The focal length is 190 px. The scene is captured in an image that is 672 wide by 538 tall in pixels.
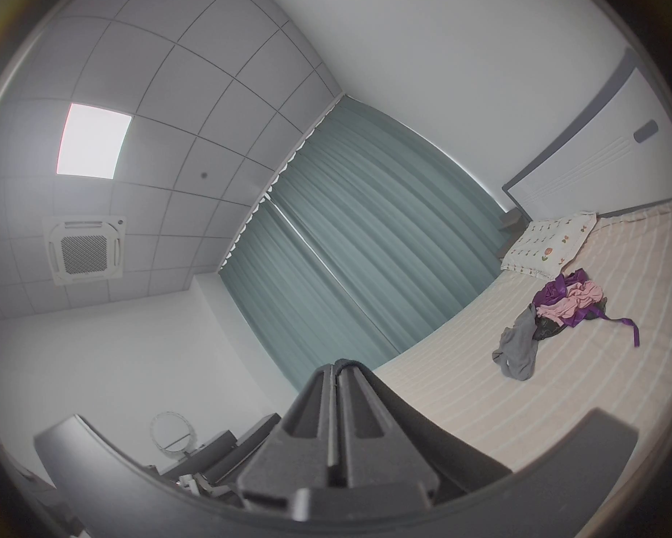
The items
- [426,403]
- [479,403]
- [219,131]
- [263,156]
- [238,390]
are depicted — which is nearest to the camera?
[479,403]

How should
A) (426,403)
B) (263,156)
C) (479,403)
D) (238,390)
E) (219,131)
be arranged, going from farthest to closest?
(238,390) → (263,156) → (219,131) → (426,403) → (479,403)

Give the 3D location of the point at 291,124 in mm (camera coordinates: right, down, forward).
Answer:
(-512, -1664, 1803)

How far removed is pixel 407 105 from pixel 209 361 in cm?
375.5

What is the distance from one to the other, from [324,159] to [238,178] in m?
1.045

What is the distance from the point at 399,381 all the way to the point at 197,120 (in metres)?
2.593

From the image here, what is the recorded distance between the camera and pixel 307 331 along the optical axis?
7.477 ft

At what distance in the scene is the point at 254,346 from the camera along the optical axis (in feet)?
8.288

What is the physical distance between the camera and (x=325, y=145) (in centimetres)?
198.7

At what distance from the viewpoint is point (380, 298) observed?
1.878 meters

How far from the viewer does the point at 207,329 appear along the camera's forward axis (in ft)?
8.041

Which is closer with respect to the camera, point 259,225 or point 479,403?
point 479,403

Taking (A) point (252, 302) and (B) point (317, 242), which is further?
(A) point (252, 302)

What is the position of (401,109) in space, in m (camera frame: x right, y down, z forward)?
(0.620, -1.481, 1.369)

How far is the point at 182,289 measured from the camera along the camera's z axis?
101.72 inches

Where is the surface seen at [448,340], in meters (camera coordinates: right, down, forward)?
(0.741, 0.470, 1.081)

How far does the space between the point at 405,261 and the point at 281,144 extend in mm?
1957

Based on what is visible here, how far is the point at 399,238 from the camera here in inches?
69.24

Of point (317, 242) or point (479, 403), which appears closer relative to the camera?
point (479, 403)

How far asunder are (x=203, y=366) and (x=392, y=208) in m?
3.082

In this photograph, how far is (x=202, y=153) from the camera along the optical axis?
4.546ft

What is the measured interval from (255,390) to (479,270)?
9.740ft

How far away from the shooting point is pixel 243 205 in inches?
90.95
